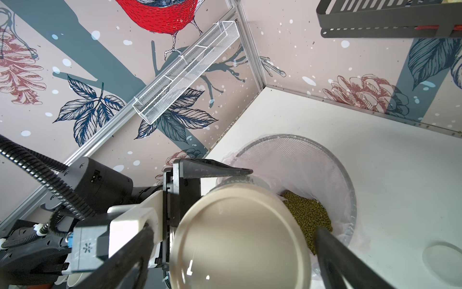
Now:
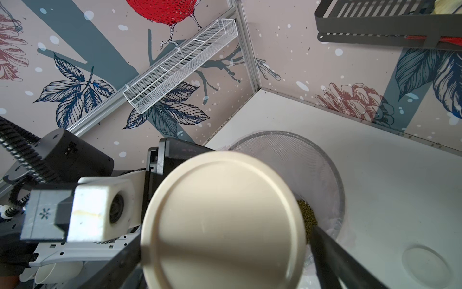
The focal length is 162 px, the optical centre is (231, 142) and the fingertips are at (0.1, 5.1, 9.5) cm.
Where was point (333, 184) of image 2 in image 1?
[343, 187]
